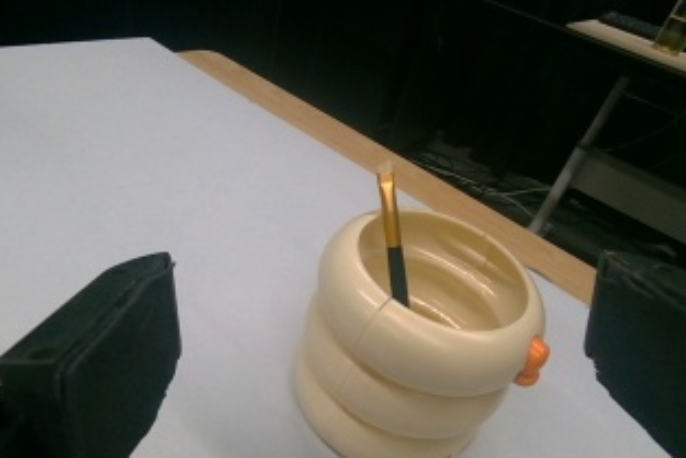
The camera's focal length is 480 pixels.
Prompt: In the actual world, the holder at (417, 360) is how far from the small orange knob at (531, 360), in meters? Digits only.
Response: 0.048

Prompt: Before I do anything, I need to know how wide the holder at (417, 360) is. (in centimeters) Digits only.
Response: 9.8

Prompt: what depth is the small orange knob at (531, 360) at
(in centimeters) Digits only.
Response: 19.0

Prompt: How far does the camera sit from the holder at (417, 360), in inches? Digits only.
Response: 7.1

